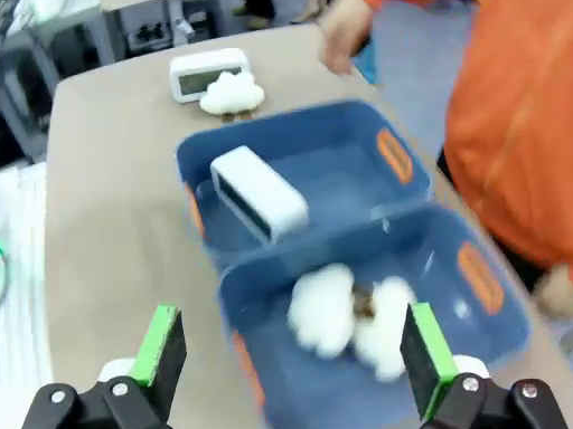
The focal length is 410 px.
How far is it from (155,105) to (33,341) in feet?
1.548

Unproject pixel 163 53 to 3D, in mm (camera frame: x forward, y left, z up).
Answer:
(803, 263, 350)

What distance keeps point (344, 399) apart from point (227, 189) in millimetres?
284

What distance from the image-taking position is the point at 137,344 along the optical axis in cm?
43.1

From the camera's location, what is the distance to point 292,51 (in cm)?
79.1

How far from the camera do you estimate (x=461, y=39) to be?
253.3cm

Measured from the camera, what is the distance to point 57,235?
0.522 m

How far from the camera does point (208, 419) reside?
14.99 inches

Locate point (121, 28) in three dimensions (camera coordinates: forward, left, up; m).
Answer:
(2.154, 0.999, 1.139)

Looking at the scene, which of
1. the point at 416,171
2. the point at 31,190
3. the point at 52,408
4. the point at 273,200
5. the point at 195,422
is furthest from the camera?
the point at 31,190

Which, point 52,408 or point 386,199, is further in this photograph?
point 386,199

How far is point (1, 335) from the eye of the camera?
0.575m

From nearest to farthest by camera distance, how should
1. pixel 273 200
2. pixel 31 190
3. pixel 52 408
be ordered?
pixel 52 408
pixel 273 200
pixel 31 190

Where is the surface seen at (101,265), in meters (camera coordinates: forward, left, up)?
(0.493, 0.243, -0.067)

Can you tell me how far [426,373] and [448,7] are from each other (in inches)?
138.63

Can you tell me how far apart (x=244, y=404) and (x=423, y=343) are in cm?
33.2

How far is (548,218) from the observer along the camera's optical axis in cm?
46.0

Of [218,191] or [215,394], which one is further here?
[218,191]

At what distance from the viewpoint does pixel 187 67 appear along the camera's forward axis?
639 mm

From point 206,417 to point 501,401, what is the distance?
36.3cm

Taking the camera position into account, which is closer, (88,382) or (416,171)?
(88,382)

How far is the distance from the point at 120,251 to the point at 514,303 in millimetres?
478

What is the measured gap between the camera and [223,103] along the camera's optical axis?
638 millimetres
